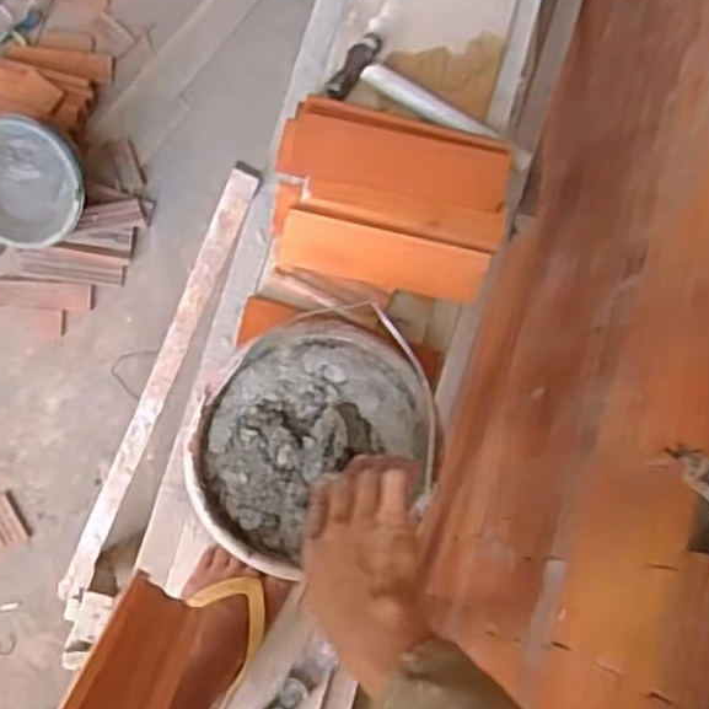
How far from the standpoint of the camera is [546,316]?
1527mm

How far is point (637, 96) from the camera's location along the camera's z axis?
4.686 feet

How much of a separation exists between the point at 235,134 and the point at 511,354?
3.092ft

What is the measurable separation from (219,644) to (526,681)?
0.446 m

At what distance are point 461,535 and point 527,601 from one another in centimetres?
39.7

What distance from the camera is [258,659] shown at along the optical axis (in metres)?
0.904

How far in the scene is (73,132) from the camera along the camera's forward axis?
6.283 feet

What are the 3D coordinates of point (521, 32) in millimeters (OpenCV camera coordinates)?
(206, -399, 1096)

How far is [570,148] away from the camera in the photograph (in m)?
1.739

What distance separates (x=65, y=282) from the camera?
1.901 metres

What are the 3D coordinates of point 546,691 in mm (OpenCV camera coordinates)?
(230, 406, 1016)

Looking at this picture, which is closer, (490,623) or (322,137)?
(322,137)

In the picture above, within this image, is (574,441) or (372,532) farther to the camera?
(574,441)

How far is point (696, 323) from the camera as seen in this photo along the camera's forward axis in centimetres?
100.3

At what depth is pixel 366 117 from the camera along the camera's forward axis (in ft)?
3.058

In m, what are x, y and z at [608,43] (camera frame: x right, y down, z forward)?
(0.484, -0.593, 1.699)

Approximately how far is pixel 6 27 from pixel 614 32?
1.336m

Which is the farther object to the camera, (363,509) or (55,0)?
(55,0)

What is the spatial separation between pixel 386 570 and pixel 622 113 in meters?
1.155

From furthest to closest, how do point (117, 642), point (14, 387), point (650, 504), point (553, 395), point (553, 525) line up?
point (14, 387) → point (553, 395) → point (553, 525) → point (650, 504) → point (117, 642)

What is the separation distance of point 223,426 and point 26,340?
122.4 centimetres

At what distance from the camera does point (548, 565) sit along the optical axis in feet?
3.841

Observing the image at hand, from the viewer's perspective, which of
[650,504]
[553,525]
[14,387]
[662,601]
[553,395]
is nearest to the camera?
[662,601]
